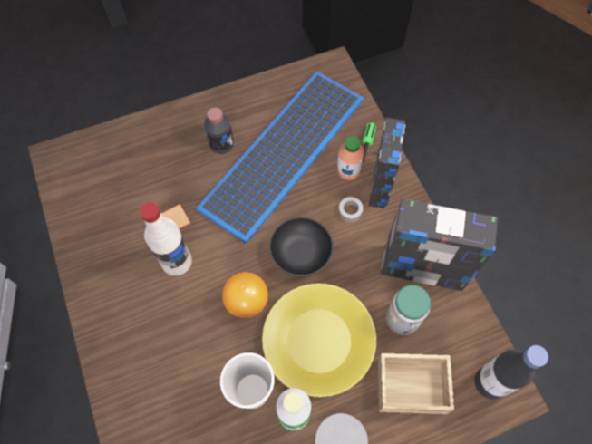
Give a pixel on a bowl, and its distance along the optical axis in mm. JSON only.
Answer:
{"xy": [301, 246], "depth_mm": 1159}

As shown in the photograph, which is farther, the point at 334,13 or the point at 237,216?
the point at 334,13

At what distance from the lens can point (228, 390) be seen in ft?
3.211

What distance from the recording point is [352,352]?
3.505 ft

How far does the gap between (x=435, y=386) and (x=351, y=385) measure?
0.156 meters

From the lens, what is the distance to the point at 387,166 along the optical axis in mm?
1045

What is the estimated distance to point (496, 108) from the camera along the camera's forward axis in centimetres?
243.0

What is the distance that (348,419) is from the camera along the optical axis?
1.020 metres

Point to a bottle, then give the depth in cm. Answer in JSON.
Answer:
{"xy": [350, 159], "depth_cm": 115.7}

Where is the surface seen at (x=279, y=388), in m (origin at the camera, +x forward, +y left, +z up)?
(1.048, 0.029, -0.300)

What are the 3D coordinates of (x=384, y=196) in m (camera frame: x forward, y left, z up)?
(1.148, -0.177, 0.052)

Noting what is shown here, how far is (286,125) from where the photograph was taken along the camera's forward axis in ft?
4.154

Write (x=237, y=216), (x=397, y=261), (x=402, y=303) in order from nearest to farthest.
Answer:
(x=402, y=303)
(x=397, y=261)
(x=237, y=216)

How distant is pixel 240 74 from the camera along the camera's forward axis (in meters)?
2.513

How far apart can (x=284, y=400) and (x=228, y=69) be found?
189.5 cm

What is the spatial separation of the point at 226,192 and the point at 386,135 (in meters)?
0.354

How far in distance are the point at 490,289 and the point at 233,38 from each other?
1.544 metres

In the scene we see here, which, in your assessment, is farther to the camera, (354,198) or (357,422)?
(354,198)

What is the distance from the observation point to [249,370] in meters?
1.030
